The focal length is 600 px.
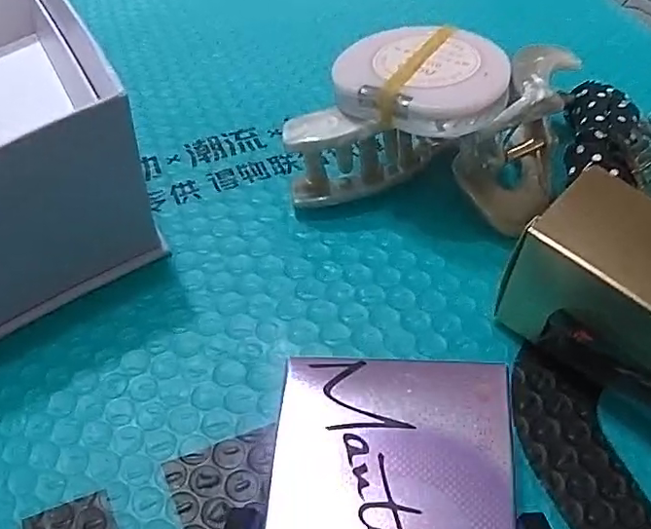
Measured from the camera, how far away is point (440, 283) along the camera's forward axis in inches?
6.90

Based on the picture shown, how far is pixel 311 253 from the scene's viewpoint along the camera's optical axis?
0.183 meters

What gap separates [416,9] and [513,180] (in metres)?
0.173

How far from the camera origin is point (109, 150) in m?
0.150

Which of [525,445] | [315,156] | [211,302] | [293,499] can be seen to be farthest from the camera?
[315,156]

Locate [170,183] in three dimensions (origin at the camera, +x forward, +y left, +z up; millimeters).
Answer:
(206, 55, 30)

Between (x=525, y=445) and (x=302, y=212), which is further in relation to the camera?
(x=302, y=212)

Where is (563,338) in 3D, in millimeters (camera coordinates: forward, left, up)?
(147, -62, -18)

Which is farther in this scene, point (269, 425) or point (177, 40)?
point (177, 40)

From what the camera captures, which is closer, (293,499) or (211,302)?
(293,499)

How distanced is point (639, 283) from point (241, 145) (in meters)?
0.149

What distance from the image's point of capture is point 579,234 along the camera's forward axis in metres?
0.138

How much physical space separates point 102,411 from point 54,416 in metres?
0.014

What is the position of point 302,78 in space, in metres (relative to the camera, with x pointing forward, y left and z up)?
(0.257, 0.011, 0.083)

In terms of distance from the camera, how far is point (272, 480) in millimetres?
113

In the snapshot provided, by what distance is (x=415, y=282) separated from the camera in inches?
6.92

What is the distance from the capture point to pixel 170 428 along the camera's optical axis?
0.142 metres

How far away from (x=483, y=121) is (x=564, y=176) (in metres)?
0.061

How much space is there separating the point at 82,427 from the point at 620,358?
13.9cm

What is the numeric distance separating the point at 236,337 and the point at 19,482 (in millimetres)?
71

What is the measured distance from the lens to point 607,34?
0.312 metres

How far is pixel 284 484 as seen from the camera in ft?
0.368

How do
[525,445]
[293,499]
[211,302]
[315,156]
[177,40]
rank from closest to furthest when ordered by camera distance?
[293,499]
[525,445]
[211,302]
[315,156]
[177,40]
